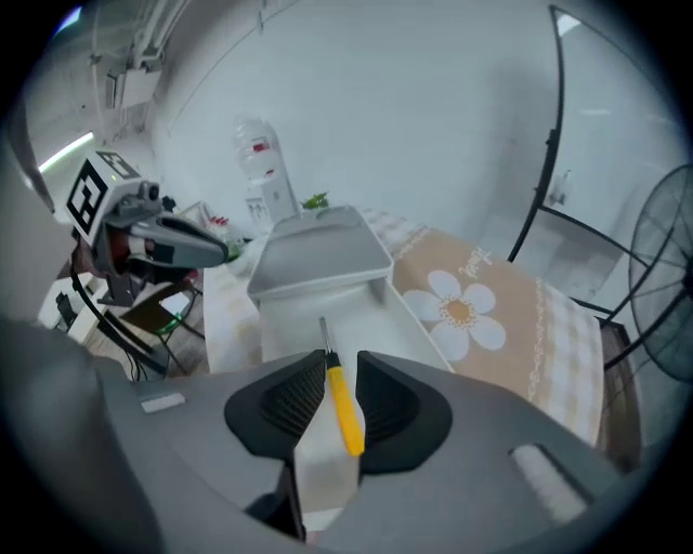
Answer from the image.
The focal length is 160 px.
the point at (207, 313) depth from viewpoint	29.2 cm
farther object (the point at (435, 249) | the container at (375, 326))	the point at (435, 249)
